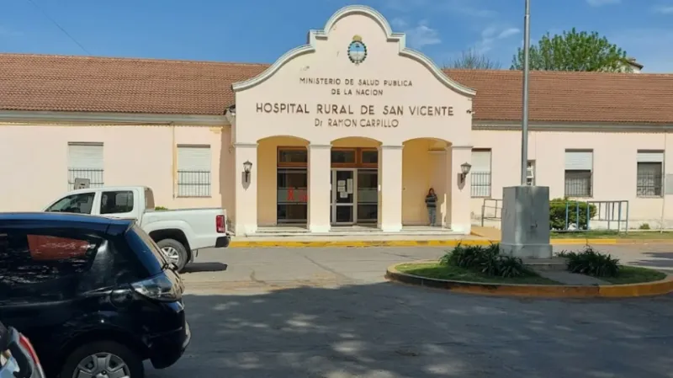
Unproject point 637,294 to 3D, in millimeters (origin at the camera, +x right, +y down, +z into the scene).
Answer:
(5146, 1799, 10508)

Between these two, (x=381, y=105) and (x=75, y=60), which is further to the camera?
(x=75, y=60)

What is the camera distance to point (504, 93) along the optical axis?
27.1 m

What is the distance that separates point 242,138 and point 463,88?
813 cm

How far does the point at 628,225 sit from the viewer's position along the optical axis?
25531 millimetres

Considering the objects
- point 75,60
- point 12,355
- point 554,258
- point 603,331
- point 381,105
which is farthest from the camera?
point 75,60

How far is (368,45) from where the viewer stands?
21.8 meters

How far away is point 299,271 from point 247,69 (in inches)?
614

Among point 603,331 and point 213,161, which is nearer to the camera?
point 603,331

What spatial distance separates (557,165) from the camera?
25031mm

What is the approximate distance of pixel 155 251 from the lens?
5625 mm

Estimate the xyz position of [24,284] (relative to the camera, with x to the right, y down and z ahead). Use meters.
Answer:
(-2.48, 0.76, 4.88)

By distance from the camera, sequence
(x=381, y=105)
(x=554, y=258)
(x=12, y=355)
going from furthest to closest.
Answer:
(x=381, y=105), (x=554, y=258), (x=12, y=355)

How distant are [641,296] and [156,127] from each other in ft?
57.3

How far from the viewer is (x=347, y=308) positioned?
365 inches

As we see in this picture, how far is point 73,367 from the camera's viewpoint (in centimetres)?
484

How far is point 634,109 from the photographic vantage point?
86.6ft

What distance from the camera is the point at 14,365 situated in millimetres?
2879

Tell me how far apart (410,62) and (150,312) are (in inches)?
729

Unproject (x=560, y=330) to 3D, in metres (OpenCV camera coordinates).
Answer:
(2.91, 1.83, 7.97)

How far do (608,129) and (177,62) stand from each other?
1849 cm

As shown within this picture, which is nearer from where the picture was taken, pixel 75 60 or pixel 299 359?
pixel 299 359

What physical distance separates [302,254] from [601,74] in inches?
785
